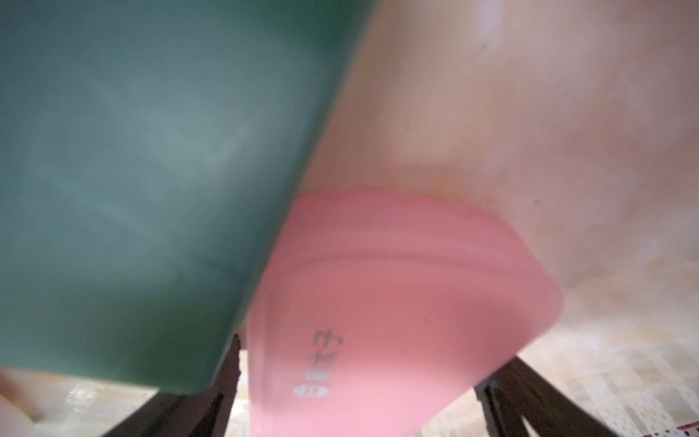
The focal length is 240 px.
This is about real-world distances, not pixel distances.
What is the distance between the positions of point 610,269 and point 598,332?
4.2cm

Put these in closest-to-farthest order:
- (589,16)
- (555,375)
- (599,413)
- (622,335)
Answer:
(589,16) → (622,335) → (555,375) → (599,413)

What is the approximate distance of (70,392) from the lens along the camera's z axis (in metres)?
0.12

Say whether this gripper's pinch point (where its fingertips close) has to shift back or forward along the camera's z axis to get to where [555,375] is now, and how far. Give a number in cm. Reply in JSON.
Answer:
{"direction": "forward", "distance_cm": 3.3}

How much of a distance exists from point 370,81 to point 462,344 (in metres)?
0.08

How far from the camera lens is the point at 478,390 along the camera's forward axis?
8.9 cm

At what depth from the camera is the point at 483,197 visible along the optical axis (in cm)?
6.2

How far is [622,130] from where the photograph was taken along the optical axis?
52 millimetres

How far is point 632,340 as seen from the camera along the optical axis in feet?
0.35

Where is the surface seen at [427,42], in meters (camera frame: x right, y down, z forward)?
(0.013, -0.028, 0.042)

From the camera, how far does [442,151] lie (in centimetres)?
5.4

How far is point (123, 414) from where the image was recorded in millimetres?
143

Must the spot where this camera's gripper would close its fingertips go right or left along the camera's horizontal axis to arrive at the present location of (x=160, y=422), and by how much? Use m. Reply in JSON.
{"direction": "left", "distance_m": 0.046}

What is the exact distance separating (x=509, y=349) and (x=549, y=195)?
54 millimetres

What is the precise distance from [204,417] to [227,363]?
0.56 inches

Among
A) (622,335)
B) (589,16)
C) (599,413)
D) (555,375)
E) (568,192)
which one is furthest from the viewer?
(599,413)

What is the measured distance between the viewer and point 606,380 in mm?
134

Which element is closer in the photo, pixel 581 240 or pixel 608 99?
pixel 608 99

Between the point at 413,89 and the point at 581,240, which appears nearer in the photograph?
the point at 413,89

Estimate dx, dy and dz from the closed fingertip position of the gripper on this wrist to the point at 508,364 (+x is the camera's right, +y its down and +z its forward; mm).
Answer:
(48, -7, -19)

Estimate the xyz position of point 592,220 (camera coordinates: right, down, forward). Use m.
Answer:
(0.066, 0.002, 0.067)

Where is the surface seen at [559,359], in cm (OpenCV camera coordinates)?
(9.9, 6.5, 11.7)

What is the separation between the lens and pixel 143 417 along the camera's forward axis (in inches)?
2.28

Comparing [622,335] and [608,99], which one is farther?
[622,335]

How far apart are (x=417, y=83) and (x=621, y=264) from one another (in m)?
0.09

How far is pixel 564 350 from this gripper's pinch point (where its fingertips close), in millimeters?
98

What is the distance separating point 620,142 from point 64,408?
25.9 centimetres
